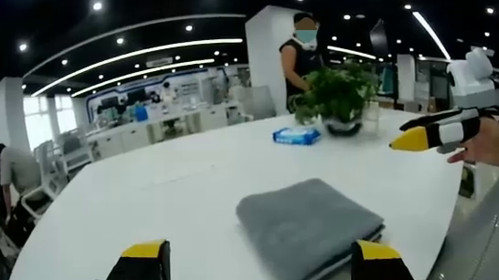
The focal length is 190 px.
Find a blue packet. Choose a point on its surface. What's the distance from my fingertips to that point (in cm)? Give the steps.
Where the fingertips would meet: pixel (254, 237), depth ~ 12.4 cm
Blue packet: pixel (290, 135), depth ~ 72.2 cm
Ahead = object depth - fingertip depth = 72.2 - 12.4 = 59.8 cm
Right of the fingertips ~ 12.2 cm
Down from the fingertips ~ -15.5 cm
Straight-line distance = sqrt(ahead**2 + right**2 + down**2) = sqrt(59.8**2 + 12.2**2 + (-15.5)**2) = 63.0 cm
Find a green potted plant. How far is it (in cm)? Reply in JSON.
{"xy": [338, 96], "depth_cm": 65.8}
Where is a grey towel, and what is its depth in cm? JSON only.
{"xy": [302, 226], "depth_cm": 24.6}
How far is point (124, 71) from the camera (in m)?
4.331
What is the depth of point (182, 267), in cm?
23.5
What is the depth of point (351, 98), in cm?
63.6
